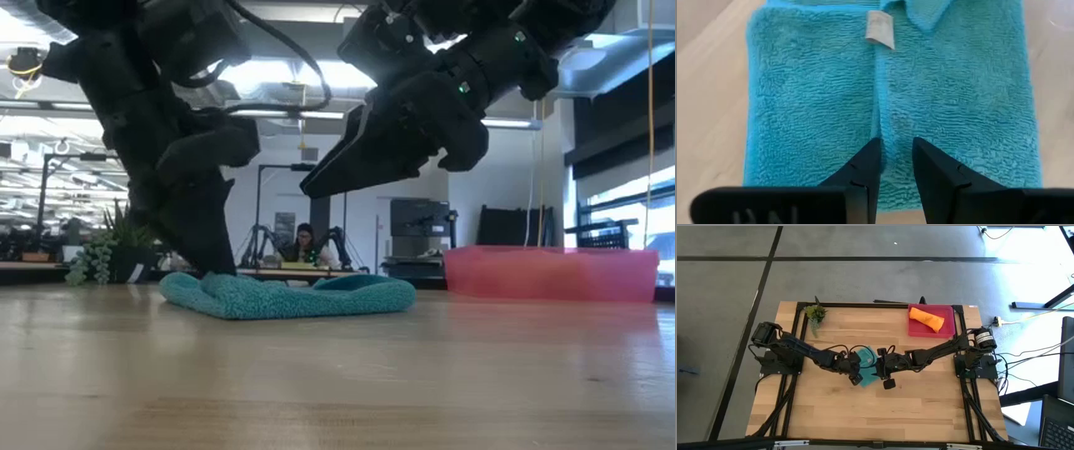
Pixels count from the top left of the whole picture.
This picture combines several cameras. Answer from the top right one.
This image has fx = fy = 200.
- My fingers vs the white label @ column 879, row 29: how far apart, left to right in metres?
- 0.008 metres left.
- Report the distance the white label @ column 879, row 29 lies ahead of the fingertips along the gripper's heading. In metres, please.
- 0.041 metres.
